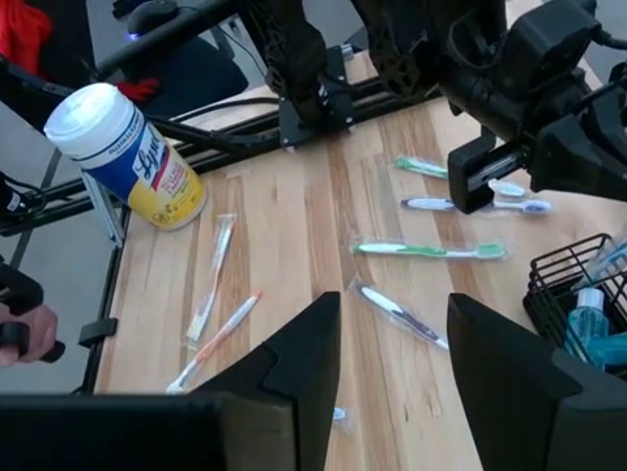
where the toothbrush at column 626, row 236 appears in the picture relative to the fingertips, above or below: above
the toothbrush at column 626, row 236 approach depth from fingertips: 18.6 centimeters
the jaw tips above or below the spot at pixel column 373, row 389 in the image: above
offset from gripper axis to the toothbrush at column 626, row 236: right 18.4 centimeters, down 5.0 centimeters
